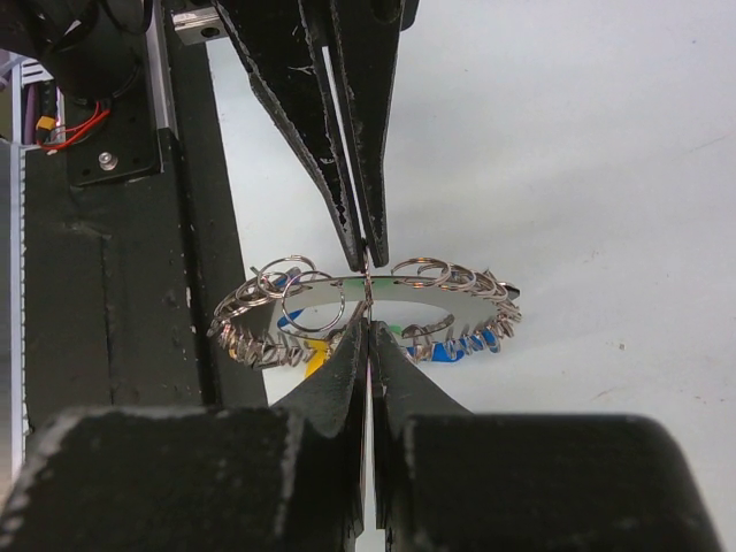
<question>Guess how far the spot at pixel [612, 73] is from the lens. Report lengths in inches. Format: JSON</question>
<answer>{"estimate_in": 15.3}</answer>
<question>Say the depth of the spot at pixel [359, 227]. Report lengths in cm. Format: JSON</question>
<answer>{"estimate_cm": 14.2}</answer>
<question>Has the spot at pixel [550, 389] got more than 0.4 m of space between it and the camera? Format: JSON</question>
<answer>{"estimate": false}</answer>
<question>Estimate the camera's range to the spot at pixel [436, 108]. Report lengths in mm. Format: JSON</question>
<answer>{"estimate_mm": 379}</answer>
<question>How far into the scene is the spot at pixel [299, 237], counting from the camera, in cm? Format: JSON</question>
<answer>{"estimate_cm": 34.6}</answer>
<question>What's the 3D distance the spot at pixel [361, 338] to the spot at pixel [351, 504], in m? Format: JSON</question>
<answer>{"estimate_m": 0.059}</answer>
